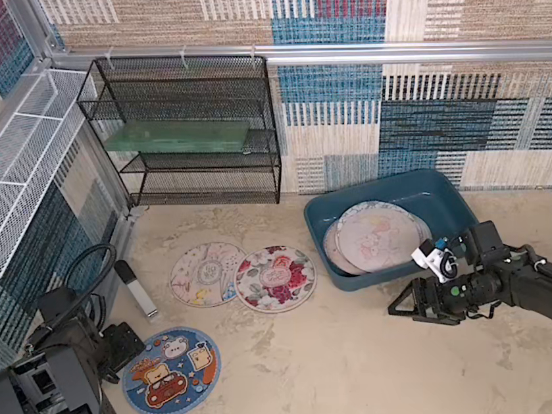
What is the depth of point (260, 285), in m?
1.06
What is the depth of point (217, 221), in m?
1.20
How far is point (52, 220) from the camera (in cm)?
97.9
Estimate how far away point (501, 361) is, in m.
0.95
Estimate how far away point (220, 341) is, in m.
0.99
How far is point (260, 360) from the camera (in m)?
0.96
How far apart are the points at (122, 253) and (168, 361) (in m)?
0.34
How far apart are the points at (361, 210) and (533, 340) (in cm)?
46.2
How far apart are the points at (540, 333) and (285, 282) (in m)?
0.53
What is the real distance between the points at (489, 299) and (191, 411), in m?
0.56
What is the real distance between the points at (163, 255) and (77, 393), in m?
0.66
